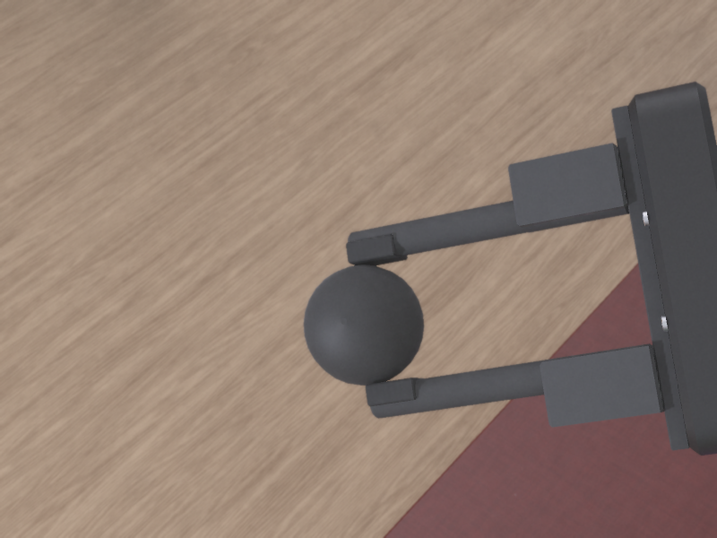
1. Compare the depth of the ball at <363, 325> and the spot at pixel <104, 290>; which is closer to the camera?
the ball at <363, 325>
2. Estimate the camera's range to the spot at pixel <598, 402>.
0.363 meters
3. The spot at pixel <527, 228> — depth?
0.381 meters
4. Tell me the distance from the viewpoint to the spot at pixel <702, 55>.
2.066 meters
5. Depth reading at the spot at pixel <706, 317>?
0.348 meters
6. Compute the norm of the vector from the ball at <363, 325> to the spot at pixel <706, 317>.
0.110 meters
7. Looking at this photo, is the spot at pixel <367, 259> or the spot at pixel <73, 77> farther from where the picture was taken?
the spot at pixel <73, 77>
8. Let me check the distance from the spot at pixel <73, 77> to the spot at pixel <367, 259>.
1.818 meters
